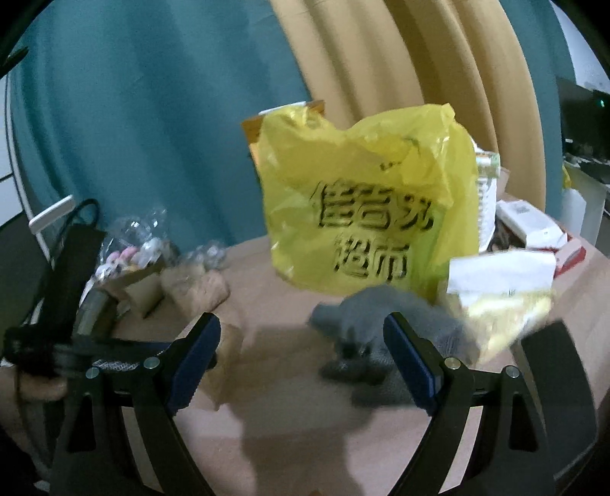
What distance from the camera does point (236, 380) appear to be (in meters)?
0.24

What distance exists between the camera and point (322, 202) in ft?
1.03

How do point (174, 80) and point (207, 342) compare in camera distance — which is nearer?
point (207, 342)

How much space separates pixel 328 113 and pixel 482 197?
1.116 ft

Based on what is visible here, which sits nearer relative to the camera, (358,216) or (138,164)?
(358,216)

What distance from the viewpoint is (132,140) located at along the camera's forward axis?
37.7 cm

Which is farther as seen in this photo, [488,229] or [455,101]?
[455,101]

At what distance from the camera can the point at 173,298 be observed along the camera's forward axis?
338 mm

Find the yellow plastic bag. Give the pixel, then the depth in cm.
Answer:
(366, 214), 27.8 cm

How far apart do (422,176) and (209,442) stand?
0.33 m

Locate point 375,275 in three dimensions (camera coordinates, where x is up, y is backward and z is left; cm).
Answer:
(-3.1, -27.8, -8.9)

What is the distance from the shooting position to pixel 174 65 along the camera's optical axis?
0.30 metres

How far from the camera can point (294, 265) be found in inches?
14.09

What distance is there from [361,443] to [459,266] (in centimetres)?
18.0

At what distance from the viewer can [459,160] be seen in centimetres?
15.5

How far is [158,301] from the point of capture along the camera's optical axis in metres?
0.42

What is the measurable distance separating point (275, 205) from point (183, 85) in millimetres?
318

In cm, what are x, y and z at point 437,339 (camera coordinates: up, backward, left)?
(-7.1, -15.4, -10.7)
